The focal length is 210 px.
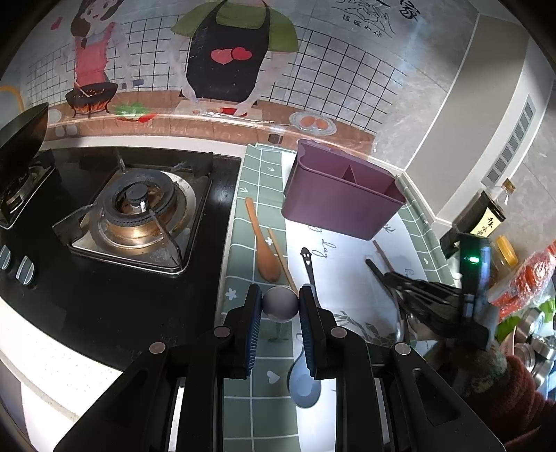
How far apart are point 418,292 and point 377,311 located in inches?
3.49

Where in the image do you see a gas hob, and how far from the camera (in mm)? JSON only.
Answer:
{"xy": [136, 216], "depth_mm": 233}

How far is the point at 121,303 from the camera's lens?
0.19 meters

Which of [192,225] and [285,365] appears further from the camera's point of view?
[192,225]

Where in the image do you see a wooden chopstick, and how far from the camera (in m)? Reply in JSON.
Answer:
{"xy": [281, 259], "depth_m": 0.299}

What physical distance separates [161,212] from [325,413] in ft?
1.05

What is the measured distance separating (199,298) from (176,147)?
35.2 cm

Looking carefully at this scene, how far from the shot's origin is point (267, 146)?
1.592 feet

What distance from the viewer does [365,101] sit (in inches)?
15.85

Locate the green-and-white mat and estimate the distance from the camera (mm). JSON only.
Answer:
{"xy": [348, 278], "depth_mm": 307}

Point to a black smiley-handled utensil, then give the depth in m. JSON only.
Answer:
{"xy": [308, 261], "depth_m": 0.309}

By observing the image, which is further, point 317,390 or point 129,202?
point 129,202

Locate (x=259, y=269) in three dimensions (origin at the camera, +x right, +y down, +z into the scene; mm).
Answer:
(-25, 44, 275)

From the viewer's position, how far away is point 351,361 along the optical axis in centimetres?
6.3

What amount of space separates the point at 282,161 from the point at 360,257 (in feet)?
0.90

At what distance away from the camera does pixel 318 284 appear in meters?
0.29

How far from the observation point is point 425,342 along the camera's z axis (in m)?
0.26

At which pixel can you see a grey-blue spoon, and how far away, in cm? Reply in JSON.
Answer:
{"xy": [304, 386], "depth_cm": 19.2}

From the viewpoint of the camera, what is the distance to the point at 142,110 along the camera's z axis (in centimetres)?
38.2

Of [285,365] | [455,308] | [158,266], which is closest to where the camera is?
[455,308]

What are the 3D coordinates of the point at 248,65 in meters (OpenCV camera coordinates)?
(-0.064, -0.356, 0.342)

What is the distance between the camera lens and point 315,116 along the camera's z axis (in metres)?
0.44

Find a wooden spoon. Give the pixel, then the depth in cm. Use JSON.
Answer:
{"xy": [264, 247], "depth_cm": 29.7}
